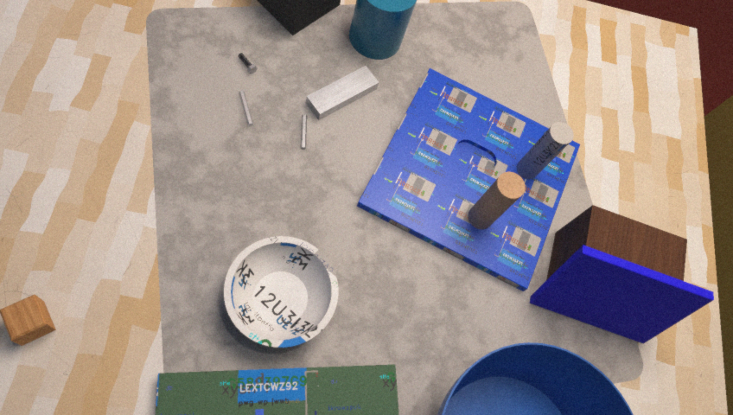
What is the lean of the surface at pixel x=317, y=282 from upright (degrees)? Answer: ~37 degrees.
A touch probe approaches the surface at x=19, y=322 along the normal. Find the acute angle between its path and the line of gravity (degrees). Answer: ~0 degrees.
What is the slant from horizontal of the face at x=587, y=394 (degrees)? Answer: ~78 degrees.
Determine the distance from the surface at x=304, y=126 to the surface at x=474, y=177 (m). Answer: ~0.155 m.
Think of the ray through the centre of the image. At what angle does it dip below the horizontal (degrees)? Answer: ~66 degrees.
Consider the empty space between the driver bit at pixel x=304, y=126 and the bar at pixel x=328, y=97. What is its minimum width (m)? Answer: ~0.007 m.
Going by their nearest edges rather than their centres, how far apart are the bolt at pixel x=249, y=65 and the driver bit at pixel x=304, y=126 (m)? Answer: ~0.059 m.
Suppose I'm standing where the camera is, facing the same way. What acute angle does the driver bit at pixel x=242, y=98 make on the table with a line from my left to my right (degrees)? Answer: ~72 degrees.
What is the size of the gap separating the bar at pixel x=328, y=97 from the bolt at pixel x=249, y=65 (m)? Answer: ~0.053 m.
